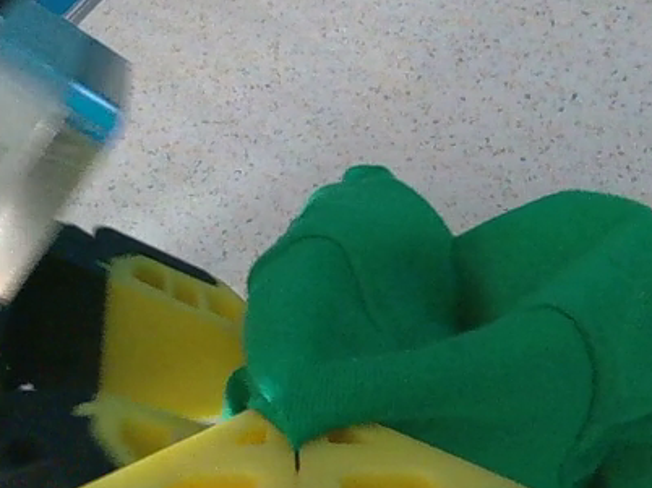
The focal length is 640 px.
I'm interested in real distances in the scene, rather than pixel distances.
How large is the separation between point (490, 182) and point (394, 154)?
0.063 meters

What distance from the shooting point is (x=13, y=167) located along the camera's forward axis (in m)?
0.094

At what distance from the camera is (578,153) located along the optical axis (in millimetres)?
368

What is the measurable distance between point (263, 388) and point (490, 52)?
1.250ft

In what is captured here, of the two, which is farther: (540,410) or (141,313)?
(141,313)

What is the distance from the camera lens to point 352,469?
73 mm

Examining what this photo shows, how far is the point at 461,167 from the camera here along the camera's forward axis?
387mm

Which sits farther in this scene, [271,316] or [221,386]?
[221,386]

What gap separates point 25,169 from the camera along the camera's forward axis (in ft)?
0.309

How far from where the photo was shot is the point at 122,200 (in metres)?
0.461

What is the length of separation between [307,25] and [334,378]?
43.7 centimetres

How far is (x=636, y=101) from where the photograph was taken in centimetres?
37.1

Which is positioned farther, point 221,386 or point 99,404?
point 221,386

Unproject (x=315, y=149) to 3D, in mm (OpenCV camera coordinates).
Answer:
(-8, -64, 427)

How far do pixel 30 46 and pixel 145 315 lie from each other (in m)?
0.087

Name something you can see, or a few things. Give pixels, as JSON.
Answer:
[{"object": "shirt", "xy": [498, 323]}]

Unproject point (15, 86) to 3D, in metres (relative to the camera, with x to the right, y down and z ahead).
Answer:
(-0.045, -0.023, 0.088)

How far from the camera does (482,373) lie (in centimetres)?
10.0
